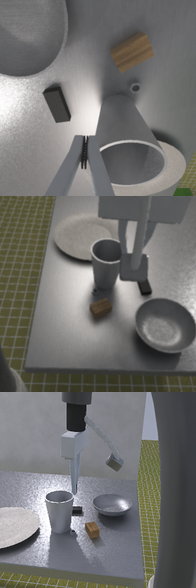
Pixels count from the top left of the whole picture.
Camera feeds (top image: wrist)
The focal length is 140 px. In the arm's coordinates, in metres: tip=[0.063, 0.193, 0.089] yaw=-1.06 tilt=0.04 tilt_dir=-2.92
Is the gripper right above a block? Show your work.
Block: at (57, 104)
Spot straight below the gripper: (91, 92)
Error right in the image ≈ -0.052 m
Error up in the image ≈ -0.015 m
Image right, in the arm's axes = (cos(yaw), sin(yaw)) = (cos(-1.06), sin(-1.06)) = (0.489, -0.872)
Image up, in the arm's axes = (-sin(yaw), cos(yaw)) = (0.872, 0.489)
Move = error right * image right + error up * image up = -0.052 * (0.489, -0.872) + (-0.015) * (0.872, 0.489) = (-0.039, 0.038) m
New position = tip + move = (0.063, 0.193) + (-0.039, 0.038) = (0.024, 0.231) m
Length of the move = sqrt((-0.039)^2 + 0.038^2) = 0.054 m
Lined up (within 0.02 m)? 0.054 >= 0.02, so no
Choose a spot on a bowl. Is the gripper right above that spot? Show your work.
Bowl: at (6, 33)
Spot straight below the gripper: (91, 92)
Error right in the image ≈ -0.104 m
Error up in the image ≈ 0.084 m
Image right, in the arm's axes = (cos(yaw), sin(yaw)) = (cos(-1.06), sin(-1.06)) = (0.489, -0.872)
Image up, in the arm's axes = (-sin(yaw), cos(yaw)) = (0.872, 0.489)
Move = error right * image right + error up * image up = -0.104 * (0.489, -0.872) + 0.084 * (0.872, 0.489) = (0.022, 0.132) m
New position = tip + move = (0.063, 0.193) + (0.022, 0.132) = (0.085, 0.325) m
Length of the move = sqrt(0.022^2 + 0.132^2) = 0.134 m
Lined up (within 0.02 m)? 0.134 >= 0.02, so no
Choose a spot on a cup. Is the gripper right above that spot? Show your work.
Cup: at (128, 155)
Spot straight below the gripper: (91, 92)
Error right in the image ≈ 0.053 m
Error up in the image ≈ -0.062 m
Image right, in the arm's axes = (cos(yaw), sin(yaw)) = (cos(-1.06), sin(-1.06)) = (0.489, -0.872)
Image up, in the arm's axes = (-sin(yaw), cos(yaw)) = (0.872, 0.489)
Move = error right * image right + error up * image up = 0.053 * (0.489, -0.872) + (-0.062) * (0.872, 0.489) = (-0.028, -0.077) m
New position = tip + move = (0.063, 0.193) + (-0.028, -0.077) = (0.035, 0.116) m
Length of the move = sqrt((-0.028)^2 + (-0.077)^2) = 0.082 m
Lined up (within 0.02 m)? 0.082 >= 0.02, so no
